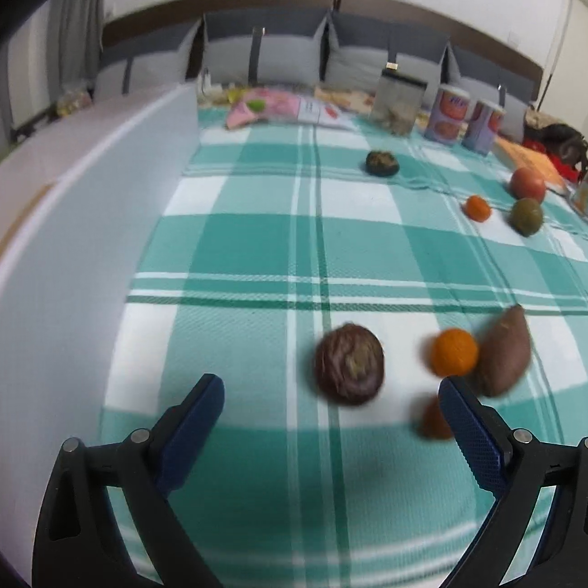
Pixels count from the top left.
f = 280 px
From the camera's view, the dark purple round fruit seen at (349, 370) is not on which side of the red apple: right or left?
Right

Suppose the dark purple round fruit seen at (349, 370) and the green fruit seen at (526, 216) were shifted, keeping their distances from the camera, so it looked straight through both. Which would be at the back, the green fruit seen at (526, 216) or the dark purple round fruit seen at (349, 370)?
The green fruit

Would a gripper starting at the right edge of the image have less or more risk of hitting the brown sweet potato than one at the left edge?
More

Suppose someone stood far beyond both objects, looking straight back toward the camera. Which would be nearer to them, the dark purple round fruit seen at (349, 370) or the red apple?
The red apple

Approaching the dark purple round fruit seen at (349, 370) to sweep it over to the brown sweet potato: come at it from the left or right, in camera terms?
Left

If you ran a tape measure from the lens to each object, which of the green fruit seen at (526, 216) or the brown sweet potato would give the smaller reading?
The brown sweet potato

